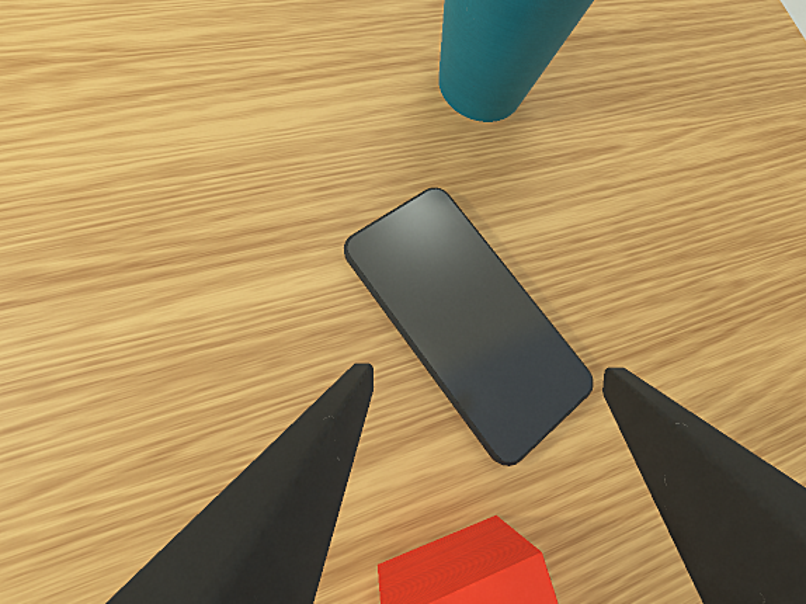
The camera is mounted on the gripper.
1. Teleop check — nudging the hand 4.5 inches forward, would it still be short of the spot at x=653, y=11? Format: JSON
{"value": true}
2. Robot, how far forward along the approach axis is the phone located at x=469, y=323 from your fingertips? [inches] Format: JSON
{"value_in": 3.7}
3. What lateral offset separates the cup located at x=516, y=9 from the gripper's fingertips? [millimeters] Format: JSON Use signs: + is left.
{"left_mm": -16}
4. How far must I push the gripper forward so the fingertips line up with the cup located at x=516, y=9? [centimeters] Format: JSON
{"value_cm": 9.1}
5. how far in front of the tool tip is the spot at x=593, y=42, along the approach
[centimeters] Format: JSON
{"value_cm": 22.6}
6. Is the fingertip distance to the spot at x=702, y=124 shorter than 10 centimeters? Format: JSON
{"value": false}
